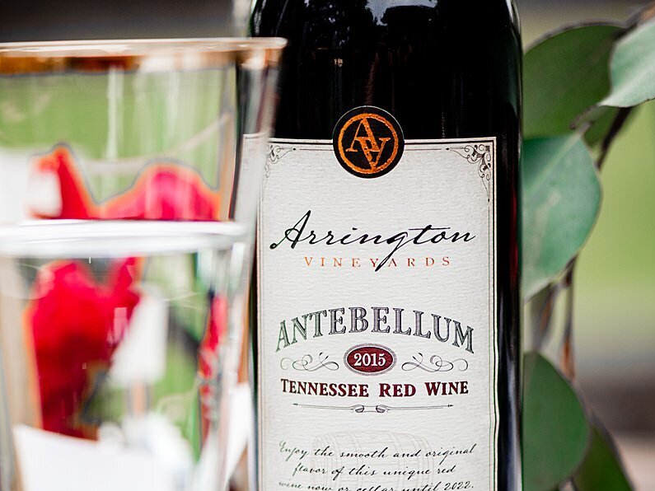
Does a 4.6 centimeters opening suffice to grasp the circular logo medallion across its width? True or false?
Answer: true
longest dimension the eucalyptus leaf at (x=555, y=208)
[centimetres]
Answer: 4.6
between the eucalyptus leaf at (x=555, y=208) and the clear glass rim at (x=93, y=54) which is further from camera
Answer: eucalyptus leaf
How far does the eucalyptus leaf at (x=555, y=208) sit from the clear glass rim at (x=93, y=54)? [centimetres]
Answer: 18.7
